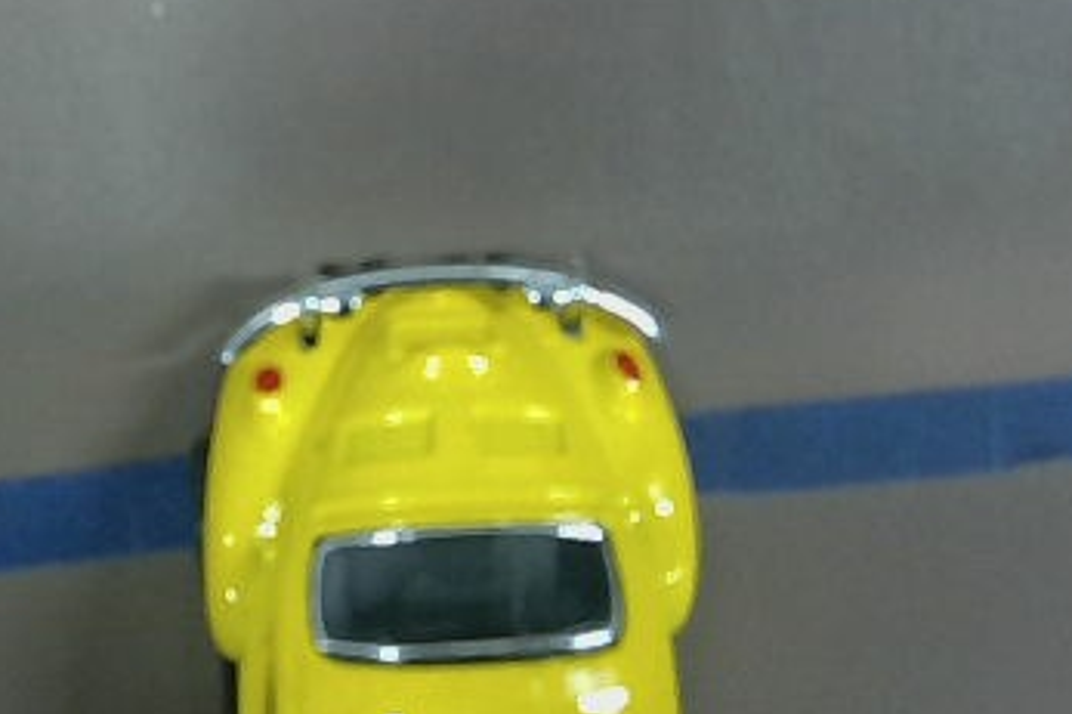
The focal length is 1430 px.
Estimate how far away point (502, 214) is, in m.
0.148
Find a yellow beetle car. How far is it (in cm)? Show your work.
Pixel: (455, 505)
Opposite edges: (239, 687), (675, 687)
Apparent span = 675 - 239 = 436 px
True span: about 4.0 cm
Distance from the camera = focal length * true span / apparent span = 1430 * 4.0 / 436 = 13.1 cm
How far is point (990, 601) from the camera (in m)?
0.164
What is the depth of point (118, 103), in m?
0.143
